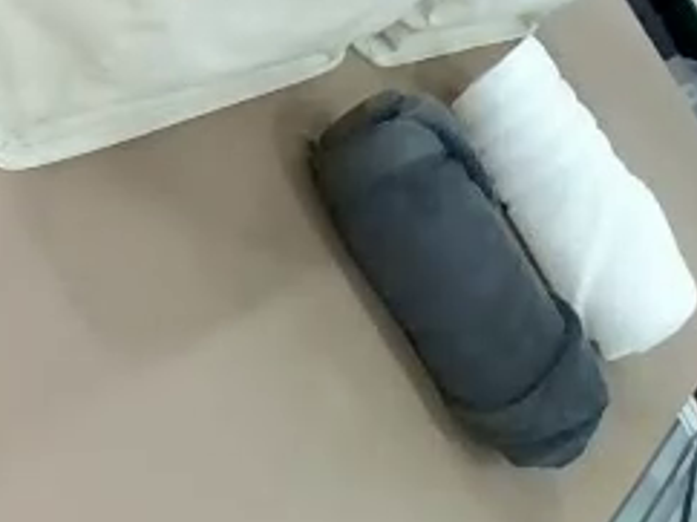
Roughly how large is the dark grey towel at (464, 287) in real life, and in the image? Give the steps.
True size ≈ 20.8 cm
Opposite edges: (356, 110), (569, 460)
Size in pixels = sqrt((569 - 356)^2 + (460 - 110)^2) = 410 px
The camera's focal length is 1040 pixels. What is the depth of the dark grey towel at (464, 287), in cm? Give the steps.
Depth = focal length * true size / size in pixels = 1040 * 20.8 / 410 = 52.8 cm
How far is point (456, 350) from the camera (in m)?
0.517
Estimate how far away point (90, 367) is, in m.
0.397
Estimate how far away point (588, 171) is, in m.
0.656
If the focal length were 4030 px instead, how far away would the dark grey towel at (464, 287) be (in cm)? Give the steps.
Depth = focal length * true size / size in pixels = 4030 * 20.8 / 410 = 204.4 cm
